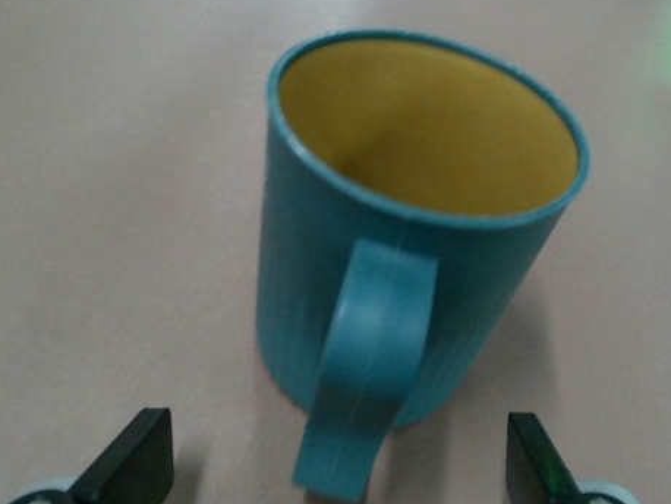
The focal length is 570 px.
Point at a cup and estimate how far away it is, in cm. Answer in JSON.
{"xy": [427, 167], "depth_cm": 18.8}
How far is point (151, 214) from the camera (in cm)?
21.7
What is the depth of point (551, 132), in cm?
15.5
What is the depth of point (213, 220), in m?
0.222
